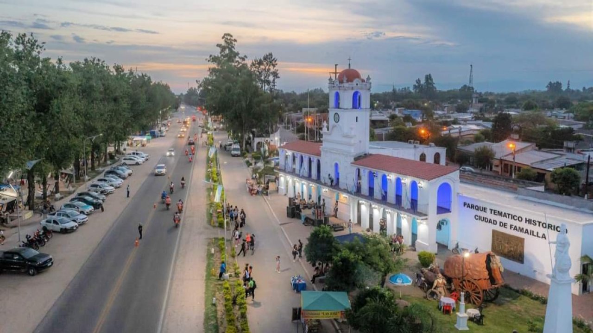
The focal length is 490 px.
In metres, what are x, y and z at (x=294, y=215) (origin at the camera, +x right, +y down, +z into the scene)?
(-0.13, 3.94, 39.19)

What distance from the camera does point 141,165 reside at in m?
67.7

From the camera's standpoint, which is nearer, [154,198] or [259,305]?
[259,305]

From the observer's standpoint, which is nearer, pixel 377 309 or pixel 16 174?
pixel 377 309

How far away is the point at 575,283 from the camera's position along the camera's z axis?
23.4m

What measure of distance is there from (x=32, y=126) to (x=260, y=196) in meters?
20.6

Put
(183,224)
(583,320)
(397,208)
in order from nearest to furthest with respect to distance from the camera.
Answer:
(583,320), (397,208), (183,224)

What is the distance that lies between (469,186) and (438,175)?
6.00 meters

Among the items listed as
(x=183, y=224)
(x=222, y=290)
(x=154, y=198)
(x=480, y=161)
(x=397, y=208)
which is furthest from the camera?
(x=480, y=161)

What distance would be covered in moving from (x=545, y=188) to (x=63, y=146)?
46.5 m

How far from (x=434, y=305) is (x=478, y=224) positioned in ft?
26.1

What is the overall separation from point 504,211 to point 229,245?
16.8 m

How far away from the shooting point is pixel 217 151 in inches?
2926

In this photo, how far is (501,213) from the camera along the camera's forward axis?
26828mm

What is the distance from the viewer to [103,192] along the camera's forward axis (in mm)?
48250

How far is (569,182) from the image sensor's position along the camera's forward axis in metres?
46.2

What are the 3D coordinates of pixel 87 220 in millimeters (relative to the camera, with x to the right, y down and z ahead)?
(-16234, 4225, 38062)

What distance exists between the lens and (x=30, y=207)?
4131 centimetres

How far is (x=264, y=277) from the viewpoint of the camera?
86.1 ft

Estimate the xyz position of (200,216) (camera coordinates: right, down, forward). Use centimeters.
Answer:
(-777, 408, 3984)

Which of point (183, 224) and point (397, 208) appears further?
point (183, 224)

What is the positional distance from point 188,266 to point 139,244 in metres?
5.79

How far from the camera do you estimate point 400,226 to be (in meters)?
32.7
